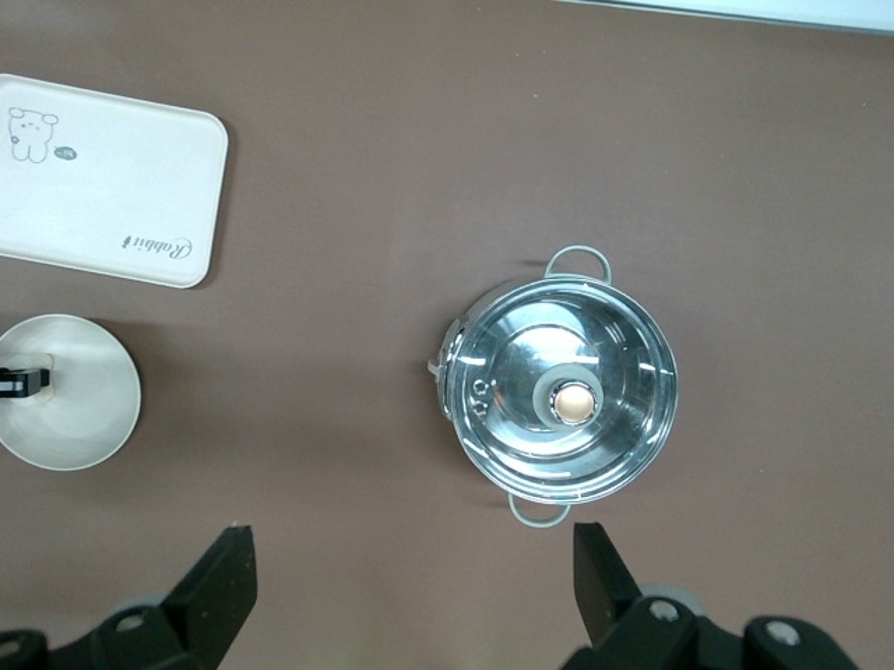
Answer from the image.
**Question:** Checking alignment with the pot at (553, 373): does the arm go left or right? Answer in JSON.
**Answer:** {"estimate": "right"}

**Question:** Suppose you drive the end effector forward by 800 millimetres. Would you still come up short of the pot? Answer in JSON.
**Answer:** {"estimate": false}

